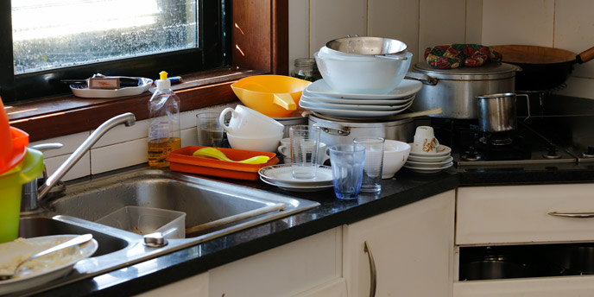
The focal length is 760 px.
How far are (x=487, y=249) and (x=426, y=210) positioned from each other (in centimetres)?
32

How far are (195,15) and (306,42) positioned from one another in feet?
1.11

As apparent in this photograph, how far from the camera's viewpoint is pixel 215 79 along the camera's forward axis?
7.09 ft

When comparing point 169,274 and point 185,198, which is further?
point 185,198

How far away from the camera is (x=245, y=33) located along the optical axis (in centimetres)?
229

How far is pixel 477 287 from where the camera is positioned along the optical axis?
1861 mm

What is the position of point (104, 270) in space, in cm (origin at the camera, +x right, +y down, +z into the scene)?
(-31, 19, 122)

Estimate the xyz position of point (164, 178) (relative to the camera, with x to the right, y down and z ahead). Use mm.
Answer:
(-313, 70, 1806)

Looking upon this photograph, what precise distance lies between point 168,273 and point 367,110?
82 cm

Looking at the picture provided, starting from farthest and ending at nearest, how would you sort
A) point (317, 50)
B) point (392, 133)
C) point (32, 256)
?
point (317, 50)
point (392, 133)
point (32, 256)

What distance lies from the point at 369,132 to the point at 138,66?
2.21ft

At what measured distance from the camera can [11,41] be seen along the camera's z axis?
69.8 inches

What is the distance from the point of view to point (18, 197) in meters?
1.35

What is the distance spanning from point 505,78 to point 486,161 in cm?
38

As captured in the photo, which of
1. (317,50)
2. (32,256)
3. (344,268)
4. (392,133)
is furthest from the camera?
(317,50)

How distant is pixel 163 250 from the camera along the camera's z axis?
1307 mm

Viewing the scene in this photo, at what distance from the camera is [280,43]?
2.23 m

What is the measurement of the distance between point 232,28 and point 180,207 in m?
0.75

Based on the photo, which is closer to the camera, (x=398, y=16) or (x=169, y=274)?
(x=169, y=274)

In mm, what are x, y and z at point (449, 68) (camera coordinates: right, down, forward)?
(436, -229, 2188)

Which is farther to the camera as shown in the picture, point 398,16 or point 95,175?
point 398,16

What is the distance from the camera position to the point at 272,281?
1.45 metres

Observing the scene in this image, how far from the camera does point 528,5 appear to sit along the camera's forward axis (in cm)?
270
